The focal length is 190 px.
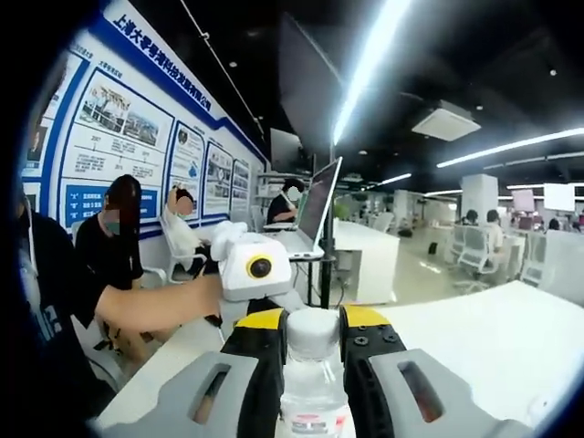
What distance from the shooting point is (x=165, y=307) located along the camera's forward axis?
7.86 inches

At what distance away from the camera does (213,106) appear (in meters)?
2.095

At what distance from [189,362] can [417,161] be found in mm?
5563

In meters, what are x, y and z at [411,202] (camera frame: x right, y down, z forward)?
(2.585, -0.508, 4.556)

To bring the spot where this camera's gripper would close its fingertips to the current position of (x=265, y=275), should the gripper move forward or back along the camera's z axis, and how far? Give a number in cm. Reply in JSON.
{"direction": "forward", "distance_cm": 6.1}

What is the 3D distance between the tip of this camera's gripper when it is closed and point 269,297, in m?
0.102

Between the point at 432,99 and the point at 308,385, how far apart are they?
316.7cm

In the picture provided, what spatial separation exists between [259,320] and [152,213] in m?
1.875

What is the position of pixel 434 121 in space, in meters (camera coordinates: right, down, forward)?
(1.887, -1.532, 2.234)

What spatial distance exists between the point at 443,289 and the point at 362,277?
1473mm

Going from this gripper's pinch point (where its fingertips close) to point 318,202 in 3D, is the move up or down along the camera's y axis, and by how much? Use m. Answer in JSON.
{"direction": "up", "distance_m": 0.110}

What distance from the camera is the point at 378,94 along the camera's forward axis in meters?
2.247

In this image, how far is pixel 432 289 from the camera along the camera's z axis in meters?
2.186

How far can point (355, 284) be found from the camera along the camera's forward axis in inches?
70.58

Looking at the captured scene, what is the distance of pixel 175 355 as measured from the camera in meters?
0.208

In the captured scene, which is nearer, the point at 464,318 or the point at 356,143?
the point at 464,318

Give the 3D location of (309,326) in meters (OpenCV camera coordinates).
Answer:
(-0.001, 0.060, 0.100)

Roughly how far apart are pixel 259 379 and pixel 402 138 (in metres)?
4.307

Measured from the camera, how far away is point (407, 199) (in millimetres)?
4589

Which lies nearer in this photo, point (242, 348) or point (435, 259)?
point (242, 348)

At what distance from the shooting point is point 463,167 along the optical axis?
3.751 metres

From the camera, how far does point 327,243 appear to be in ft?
1.975

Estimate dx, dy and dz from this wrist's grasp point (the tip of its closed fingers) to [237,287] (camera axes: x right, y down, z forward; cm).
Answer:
(-8.5, 1.1, 4.8)

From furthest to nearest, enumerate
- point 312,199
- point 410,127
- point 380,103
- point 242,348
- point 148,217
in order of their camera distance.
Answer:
point 410,127, point 380,103, point 148,217, point 312,199, point 242,348

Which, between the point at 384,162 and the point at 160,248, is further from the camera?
the point at 384,162

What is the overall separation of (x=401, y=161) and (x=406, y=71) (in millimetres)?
3226

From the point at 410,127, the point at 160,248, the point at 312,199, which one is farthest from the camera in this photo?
the point at 410,127
